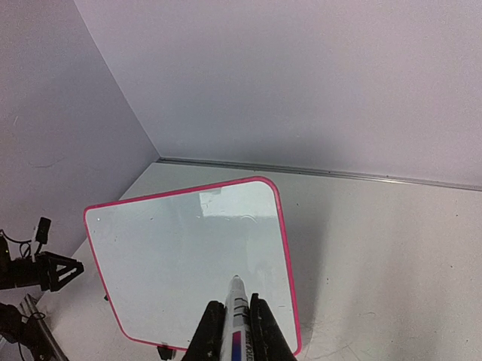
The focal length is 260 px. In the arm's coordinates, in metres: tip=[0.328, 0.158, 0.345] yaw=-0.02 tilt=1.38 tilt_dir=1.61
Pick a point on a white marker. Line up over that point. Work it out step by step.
White marker: pixel (236, 347)
Going straight down, the gripper lands at: (241, 310)
Offset right in the image ~ 0.005 m
Offset up in the image ~ -0.022 m
Image right, in the arm's axes = (cos(yaw), sin(yaw)) = (cos(-0.02), sin(-0.02)) = (1.000, -0.020)
Image up, in the arm's axes = (-sin(yaw), cos(yaw)) = (0.020, 1.000)
Move = offset right * image right + offset up * image up = 0.005 * (1.000, -0.020) + (-0.022) * (0.020, 1.000) = (0.005, -0.022) m
Target = tip + move = (0.328, 0.158) + (0.005, -0.022) = (0.333, 0.136) m
Distance to move = sqrt(0.005**2 + (-0.022)**2) = 0.023 m
Lined up to begin with (within 0.02 m)? 0.023 >= 0.02, so no
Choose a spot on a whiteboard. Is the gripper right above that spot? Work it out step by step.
Whiteboard: pixel (169, 250)
Going straight down, the gripper lands at: (241, 310)
Offset right in the image ~ -0.157 m
Offset up in the image ~ 0.179 m
Image right, in the arm's axes = (cos(yaw), sin(yaw)) = (cos(-0.02), sin(-0.02)) = (1.000, -0.020)
Image up, in the arm's axes = (-sin(yaw), cos(yaw)) = (0.020, 1.000)
Move = offset right * image right + offset up * image up = -0.157 * (1.000, -0.020) + 0.179 * (0.020, 1.000) = (-0.153, 0.182) m
Target = tip + move = (0.328, 0.158) + (-0.153, 0.182) = (0.175, 0.340) m
Distance to move = sqrt((-0.153)**2 + 0.182**2) = 0.238 m
Lined up (within 0.02 m)? 0.238 >= 0.02, so no
